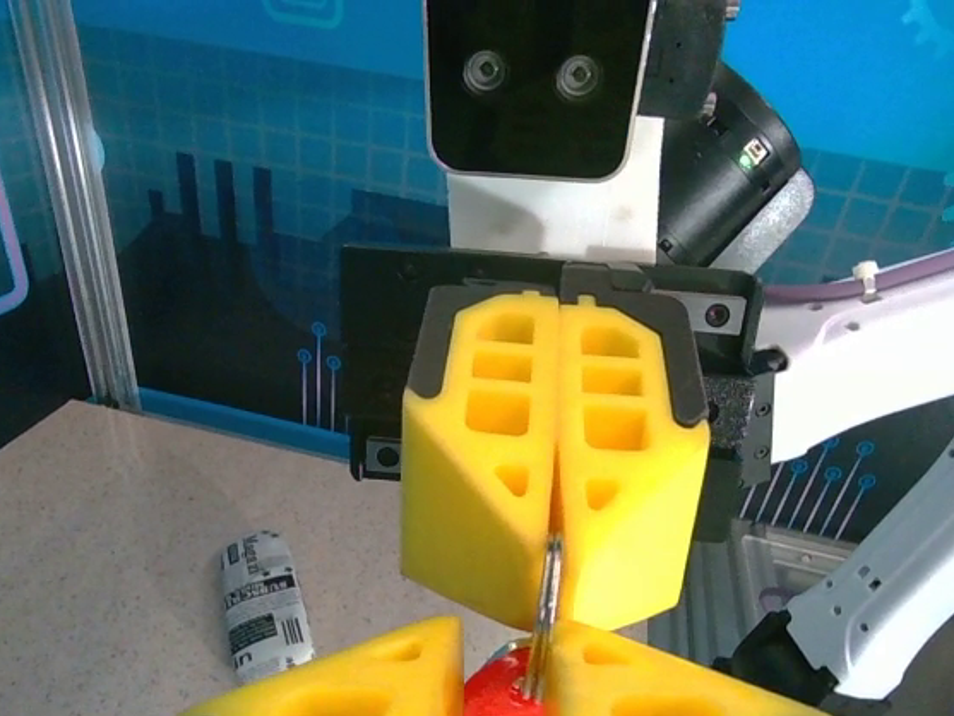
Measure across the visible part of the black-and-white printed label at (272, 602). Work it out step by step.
Real size ≈ 5.9 cm
Opposite edges: (227, 612), (301, 596)
Apparent size = sqrt((301 - 227)^2 + (612 - 596)^2) = 76 px
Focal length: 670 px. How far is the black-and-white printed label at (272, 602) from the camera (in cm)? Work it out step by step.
Distance = focal length * real size / apparent size = 670 * 5.9 / 76 = 52.0 cm
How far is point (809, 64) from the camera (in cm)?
53.8
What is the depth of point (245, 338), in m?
0.789
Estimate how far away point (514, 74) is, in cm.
13.2
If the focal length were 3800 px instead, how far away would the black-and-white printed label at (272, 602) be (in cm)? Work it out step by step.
Distance = focal length * real size / apparent size = 3800 * 5.9 / 76 = 295.0 cm
